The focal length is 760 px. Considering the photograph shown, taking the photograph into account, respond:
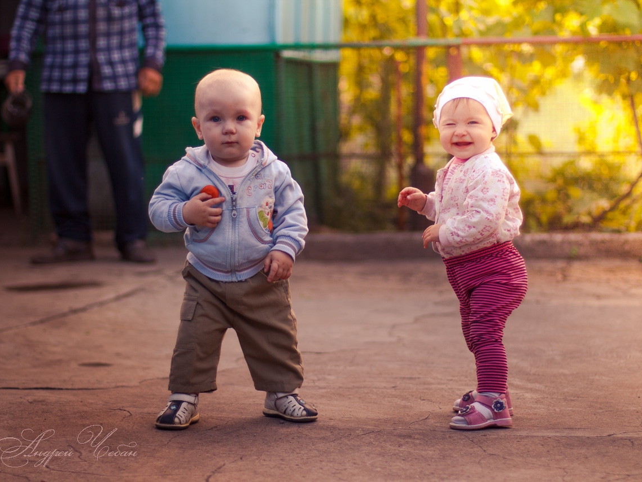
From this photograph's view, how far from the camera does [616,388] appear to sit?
2873 mm

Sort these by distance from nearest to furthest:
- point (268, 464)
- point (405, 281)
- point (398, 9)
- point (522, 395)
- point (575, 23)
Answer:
point (268, 464) → point (522, 395) → point (405, 281) → point (575, 23) → point (398, 9)

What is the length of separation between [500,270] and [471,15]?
4.98 meters

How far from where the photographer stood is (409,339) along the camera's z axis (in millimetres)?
3671

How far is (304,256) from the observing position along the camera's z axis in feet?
19.5

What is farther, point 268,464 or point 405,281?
point 405,281

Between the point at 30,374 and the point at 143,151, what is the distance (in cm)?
348

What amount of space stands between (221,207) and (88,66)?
3274 mm

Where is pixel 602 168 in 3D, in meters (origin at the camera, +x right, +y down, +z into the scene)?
(2.14, -0.55, 5.77)

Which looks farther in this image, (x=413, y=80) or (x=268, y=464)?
(x=413, y=80)

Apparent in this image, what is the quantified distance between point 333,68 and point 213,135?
5281mm

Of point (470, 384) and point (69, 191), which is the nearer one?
point (470, 384)

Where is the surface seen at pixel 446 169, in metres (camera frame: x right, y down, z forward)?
(0.45, -0.26, 2.72)

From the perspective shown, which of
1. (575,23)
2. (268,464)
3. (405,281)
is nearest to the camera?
(268,464)

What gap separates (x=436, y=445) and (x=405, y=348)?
1.19 m

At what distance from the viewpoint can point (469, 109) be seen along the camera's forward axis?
255 centimetres

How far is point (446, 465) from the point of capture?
2.19 meters

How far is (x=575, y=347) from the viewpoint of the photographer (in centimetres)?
347

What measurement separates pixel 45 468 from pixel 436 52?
5.09 m

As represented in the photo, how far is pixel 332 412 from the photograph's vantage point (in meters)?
2.69

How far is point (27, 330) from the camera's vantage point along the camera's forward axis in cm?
382

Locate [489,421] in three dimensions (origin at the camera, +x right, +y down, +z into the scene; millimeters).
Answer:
(554, 591, 2493)

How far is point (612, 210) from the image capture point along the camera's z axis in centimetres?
582
